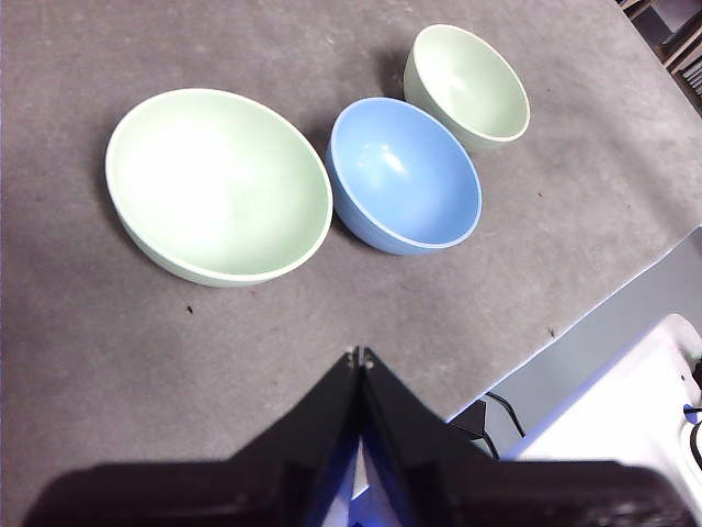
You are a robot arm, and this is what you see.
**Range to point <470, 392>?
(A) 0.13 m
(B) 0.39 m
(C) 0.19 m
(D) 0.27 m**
(B)

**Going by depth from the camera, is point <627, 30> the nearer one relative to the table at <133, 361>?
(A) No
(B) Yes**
(A)

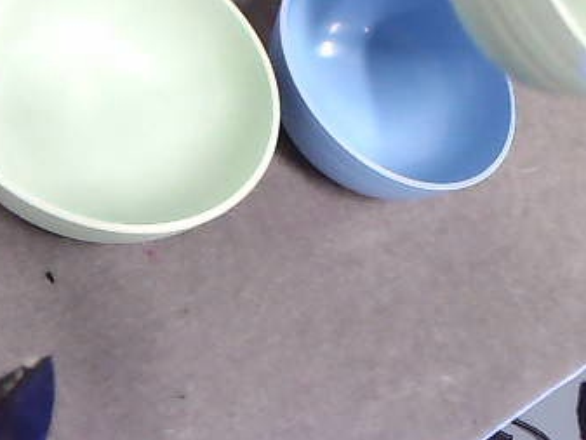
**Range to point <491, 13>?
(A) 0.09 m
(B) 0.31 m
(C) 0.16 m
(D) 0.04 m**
(B)

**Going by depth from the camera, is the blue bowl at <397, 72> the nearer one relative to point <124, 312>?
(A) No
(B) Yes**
(A)

